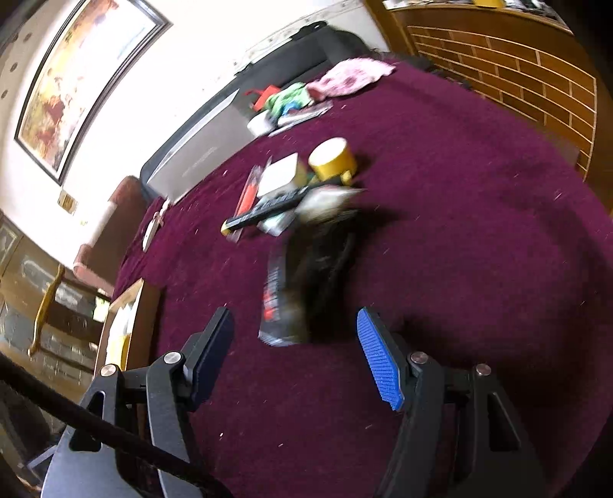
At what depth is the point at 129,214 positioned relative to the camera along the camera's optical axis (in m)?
1.445

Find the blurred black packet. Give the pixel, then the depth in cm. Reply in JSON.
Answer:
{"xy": [303, 280], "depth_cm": 15.0}

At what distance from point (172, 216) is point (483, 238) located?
0.568 metres

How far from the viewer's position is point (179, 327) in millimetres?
262

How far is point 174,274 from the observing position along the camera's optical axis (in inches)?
13.50

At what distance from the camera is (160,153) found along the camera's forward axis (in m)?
1.399

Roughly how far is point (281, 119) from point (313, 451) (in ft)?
1.542

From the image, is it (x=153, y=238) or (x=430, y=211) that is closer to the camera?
(x=430, y=211)

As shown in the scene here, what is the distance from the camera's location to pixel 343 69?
0.333 m

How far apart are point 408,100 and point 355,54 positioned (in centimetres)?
121.1

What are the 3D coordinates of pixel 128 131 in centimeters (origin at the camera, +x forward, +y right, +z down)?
(133.3, -130.6, -94.5)

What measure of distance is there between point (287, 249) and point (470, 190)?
0.150m

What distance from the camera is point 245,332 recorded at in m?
0.200

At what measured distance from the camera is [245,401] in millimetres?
160

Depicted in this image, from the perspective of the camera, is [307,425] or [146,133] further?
[146,133]

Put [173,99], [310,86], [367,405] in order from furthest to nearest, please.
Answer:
[173,99]
[310,86]
[367,405]

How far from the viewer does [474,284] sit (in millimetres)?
114

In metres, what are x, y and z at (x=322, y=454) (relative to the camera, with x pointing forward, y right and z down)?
(0.108, 0.018, 0.128)
